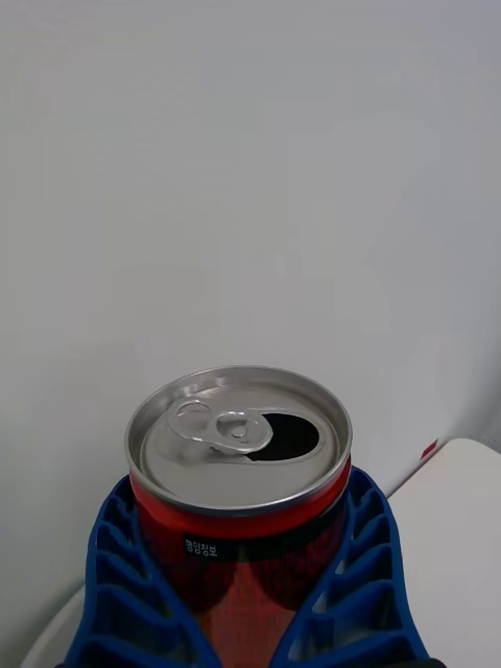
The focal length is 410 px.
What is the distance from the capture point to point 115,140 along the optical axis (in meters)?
0.173

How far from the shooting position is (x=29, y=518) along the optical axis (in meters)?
0.204

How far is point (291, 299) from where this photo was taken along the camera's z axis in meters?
0.279

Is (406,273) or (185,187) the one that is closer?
(185,187)

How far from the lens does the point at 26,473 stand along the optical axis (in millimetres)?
196

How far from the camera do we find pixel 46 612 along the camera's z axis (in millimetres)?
233

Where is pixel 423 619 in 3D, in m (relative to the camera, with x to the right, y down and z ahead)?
(0.186, 0.302, 0.433)

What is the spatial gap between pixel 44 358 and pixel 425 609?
0.479 meters

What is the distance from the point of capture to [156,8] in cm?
16.4

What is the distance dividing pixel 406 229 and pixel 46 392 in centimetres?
29.7

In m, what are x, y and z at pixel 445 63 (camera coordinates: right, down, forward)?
(0.146, -0.204, 0.303)

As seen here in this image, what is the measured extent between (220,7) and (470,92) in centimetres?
25.6

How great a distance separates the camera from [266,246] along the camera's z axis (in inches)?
9.78

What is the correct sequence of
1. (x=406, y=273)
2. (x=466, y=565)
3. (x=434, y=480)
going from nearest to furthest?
(x=406, y=273)
(x=466, y=565)
(x=434, y=480)

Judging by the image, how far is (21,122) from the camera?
0.150m

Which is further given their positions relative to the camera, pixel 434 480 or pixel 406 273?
pixel 434 480

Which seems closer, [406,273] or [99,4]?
[99,4]

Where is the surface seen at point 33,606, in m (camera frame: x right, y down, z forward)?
(-0.119, 0.150, 0.224)

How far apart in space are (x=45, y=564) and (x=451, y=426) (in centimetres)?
58.4

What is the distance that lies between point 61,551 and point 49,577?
1.7 centimetres

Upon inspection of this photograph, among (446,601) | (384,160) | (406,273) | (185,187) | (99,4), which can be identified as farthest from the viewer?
(446,601)

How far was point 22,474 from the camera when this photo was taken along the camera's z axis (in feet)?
0.638

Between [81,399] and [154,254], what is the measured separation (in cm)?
8.1
